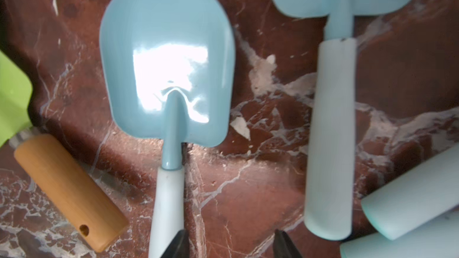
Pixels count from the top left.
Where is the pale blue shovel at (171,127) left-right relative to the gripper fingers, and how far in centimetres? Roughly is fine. Left by 4 cm.
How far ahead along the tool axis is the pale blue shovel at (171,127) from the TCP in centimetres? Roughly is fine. 5 cm.
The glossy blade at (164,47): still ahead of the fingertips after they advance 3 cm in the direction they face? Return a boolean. True
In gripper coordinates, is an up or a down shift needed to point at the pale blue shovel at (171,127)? Up.
